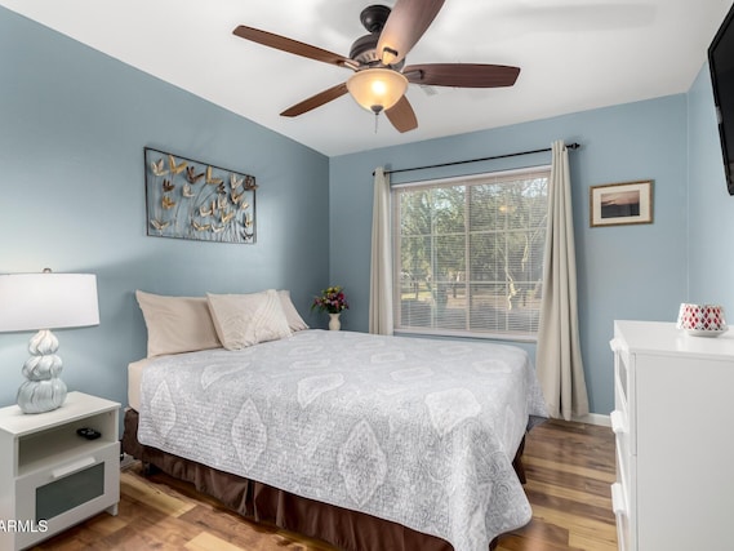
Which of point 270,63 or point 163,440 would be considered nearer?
point 163,440

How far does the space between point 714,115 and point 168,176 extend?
350 centimetres

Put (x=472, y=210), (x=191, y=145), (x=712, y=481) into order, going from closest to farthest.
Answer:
(x=712, y=481) < (x=191, y=145) < (x=472, y=210)

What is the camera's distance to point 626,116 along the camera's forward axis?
10.1ft

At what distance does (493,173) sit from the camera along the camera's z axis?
3.60 metres

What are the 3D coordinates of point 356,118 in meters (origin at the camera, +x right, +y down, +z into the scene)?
(-0.09, -1.37, 3.38)

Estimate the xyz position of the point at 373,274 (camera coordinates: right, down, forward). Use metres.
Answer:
(0.07, -0.01, 4.05)

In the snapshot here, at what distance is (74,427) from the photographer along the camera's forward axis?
6.83 ft

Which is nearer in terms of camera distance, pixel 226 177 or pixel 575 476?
pixel 575 476

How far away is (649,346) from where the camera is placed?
3.70ft

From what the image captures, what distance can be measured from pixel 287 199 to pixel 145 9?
198 cm

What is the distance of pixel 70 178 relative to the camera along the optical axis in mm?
2244

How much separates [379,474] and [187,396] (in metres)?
1.12

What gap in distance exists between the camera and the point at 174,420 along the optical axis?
2.05 metres

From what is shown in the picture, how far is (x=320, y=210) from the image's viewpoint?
435 cm

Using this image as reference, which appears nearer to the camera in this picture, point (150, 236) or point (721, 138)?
point (721, 138)

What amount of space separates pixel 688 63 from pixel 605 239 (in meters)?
1.28

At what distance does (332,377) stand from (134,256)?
64.4 inches

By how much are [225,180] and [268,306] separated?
3.63 ft

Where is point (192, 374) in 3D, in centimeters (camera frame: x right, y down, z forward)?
(-92, 53, 206)

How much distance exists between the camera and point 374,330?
3998 millimetres

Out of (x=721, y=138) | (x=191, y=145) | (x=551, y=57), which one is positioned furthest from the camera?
(x=191, y=145)

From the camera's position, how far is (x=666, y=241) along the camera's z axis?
9.79 ft
